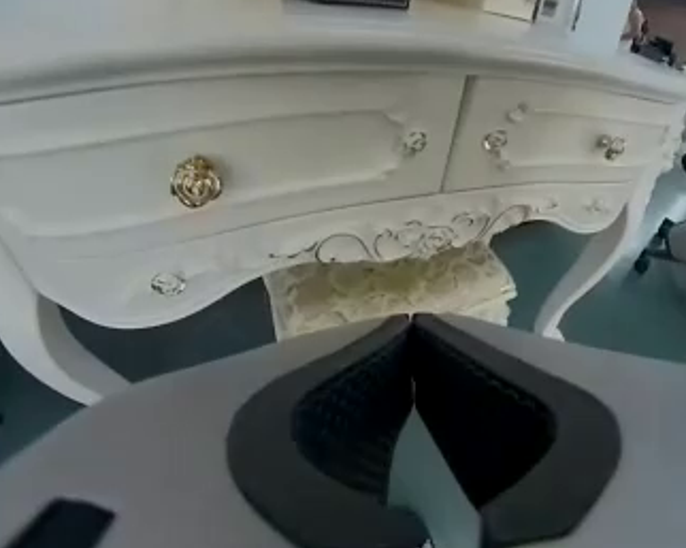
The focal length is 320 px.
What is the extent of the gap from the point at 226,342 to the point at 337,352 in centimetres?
76.7

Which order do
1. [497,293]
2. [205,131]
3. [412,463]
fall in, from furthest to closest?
1. [412,463]
2. [497,293]
3. [205,131]

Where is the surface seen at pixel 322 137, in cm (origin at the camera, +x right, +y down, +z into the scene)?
(-1.4, -8.1, 18.4)

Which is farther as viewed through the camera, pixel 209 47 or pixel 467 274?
pixel 467 274

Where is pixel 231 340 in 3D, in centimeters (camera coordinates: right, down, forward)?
(-26.4, 16.3, 80.0)

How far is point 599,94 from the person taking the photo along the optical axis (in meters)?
0.20

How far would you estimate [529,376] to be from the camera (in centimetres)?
7.4

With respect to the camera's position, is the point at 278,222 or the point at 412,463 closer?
the point at 278,222

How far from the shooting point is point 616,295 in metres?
0.94

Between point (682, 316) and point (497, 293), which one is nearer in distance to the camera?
point (497, 293)

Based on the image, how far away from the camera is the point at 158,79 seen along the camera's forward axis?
12.7 cm

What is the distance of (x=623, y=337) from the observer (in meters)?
0.84

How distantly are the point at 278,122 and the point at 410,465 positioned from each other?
31.16 inches

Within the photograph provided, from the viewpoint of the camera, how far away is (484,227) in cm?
29.3

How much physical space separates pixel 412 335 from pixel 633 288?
1.34 m

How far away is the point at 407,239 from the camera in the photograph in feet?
0.89

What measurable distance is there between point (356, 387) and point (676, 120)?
0.47 meters

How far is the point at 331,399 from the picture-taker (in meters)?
0.08

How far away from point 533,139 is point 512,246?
3.108 ft

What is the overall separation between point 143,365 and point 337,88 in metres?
0.80

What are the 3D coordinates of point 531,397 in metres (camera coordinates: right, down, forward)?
(0.041, 0.031, 0.069)

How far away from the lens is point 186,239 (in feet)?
0.66

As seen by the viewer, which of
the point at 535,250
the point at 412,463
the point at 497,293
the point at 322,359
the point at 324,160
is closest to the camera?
the point at 322,359
